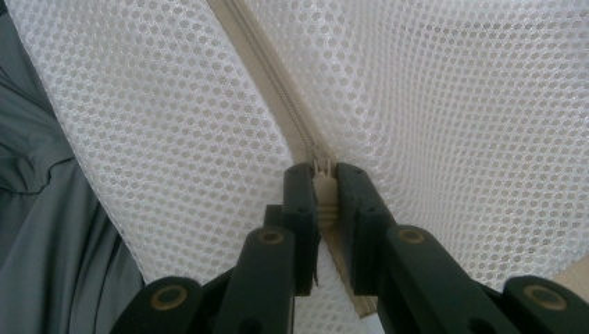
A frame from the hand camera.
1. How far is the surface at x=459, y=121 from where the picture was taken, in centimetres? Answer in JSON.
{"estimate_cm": 13.1}
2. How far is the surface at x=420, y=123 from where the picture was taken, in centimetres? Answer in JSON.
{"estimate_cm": 11.9}
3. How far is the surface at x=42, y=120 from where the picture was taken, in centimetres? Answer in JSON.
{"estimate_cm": 22.6}
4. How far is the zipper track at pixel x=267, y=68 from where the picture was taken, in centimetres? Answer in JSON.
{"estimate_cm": 9.1}
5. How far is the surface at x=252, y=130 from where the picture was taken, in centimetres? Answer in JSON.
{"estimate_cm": 9.1}
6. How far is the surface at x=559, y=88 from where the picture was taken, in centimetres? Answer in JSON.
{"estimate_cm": 12.6}
